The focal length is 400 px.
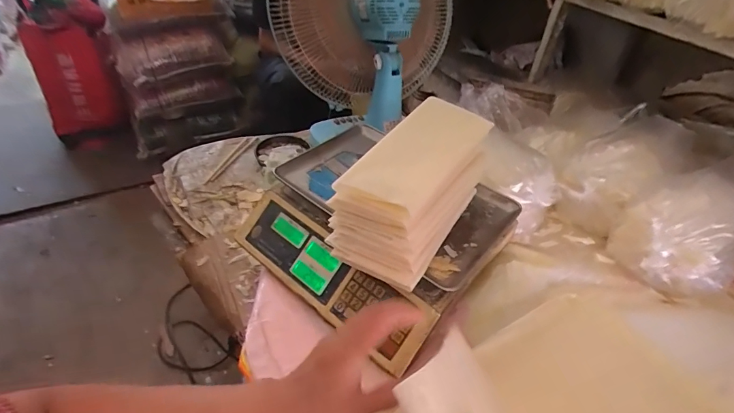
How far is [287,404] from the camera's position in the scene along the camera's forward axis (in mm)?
312

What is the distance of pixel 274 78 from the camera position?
1.274m

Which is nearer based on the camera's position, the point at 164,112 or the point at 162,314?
the point at 162,314

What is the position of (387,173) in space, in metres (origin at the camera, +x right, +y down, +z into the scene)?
(0.025, -0.040, 0.490)

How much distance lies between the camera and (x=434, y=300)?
52.5 cm

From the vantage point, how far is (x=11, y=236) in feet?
4.416

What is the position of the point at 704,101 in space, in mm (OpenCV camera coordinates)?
(1288, -402, 1528)

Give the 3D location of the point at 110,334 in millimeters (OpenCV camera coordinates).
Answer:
(-735, 366, 1148)

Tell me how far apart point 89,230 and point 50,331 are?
0.336 metres

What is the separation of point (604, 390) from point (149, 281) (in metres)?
1.186

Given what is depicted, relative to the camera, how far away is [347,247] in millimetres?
517

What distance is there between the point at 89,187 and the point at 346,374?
78.06 inches

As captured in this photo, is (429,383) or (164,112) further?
(164,112)

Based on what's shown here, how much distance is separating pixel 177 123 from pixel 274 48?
1.772 feet

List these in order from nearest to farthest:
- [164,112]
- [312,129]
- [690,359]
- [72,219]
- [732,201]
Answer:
[690,359] → [732,201] → [312,129] → [72,219] → [164,112]

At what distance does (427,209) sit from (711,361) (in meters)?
0.464

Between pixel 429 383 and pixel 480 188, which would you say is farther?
pixel 480 188

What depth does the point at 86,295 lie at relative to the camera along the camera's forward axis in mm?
1224

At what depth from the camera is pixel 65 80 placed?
1.658m

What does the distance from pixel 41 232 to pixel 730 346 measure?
1.814 metres

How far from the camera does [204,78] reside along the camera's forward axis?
167.0cm

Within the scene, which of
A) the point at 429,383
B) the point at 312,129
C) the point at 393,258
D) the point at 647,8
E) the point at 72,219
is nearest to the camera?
the point at 429,383

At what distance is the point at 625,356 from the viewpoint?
559 millimetres
